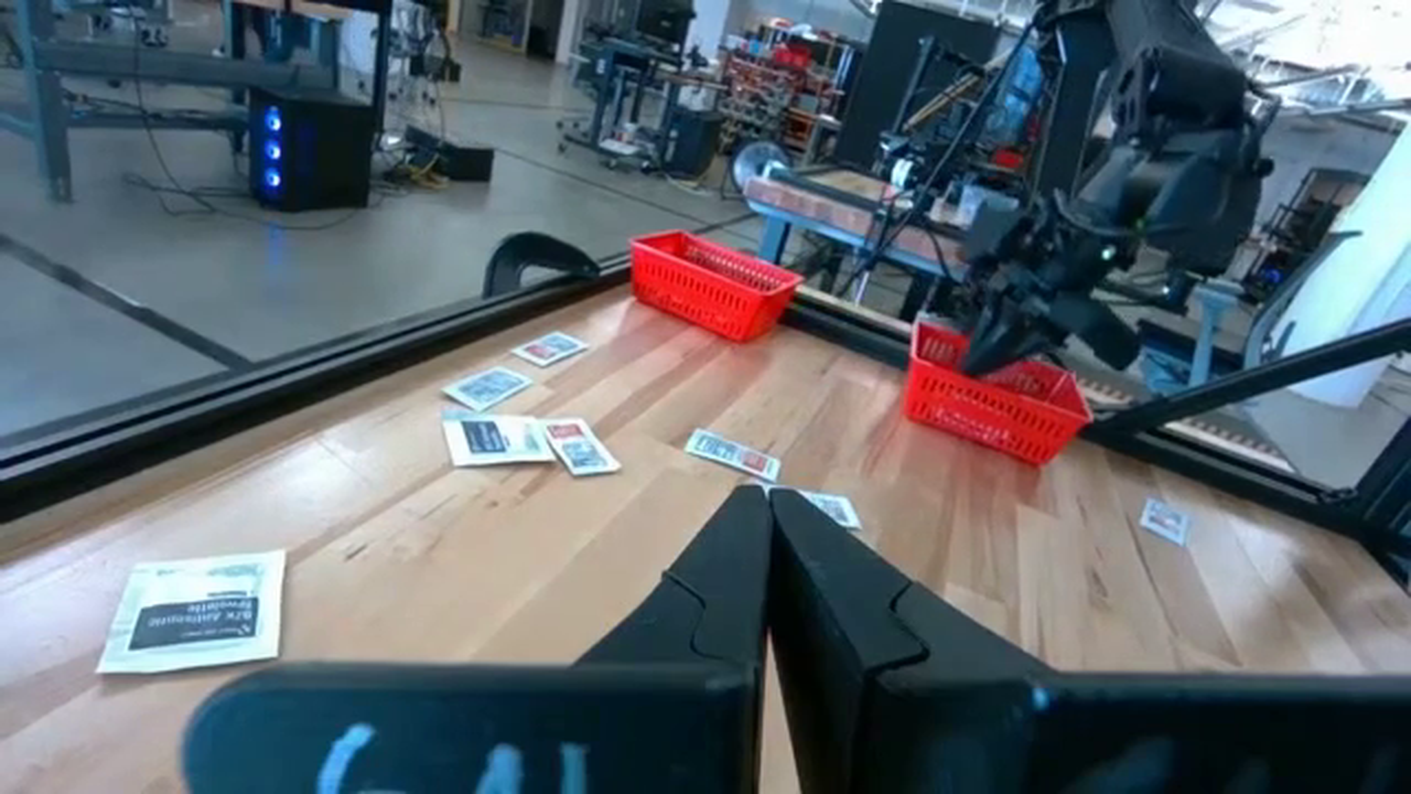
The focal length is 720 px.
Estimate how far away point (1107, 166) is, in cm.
49.3
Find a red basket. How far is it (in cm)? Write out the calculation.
Pixel: (697, 279)
Opposite edges: (631, 253), (778, 312)
Size in the image = √((778 − 631)² + (312 − 253)²) = 158 px
Physical size ≈ 15.0 cm
Depth = focal length × physical size / size in the image = 720 × 15.0 / 158 = 68.4 cm
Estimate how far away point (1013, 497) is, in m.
0.522
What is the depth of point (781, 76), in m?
3.682
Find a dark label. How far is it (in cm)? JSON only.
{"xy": [173, 625], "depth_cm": 25.1}
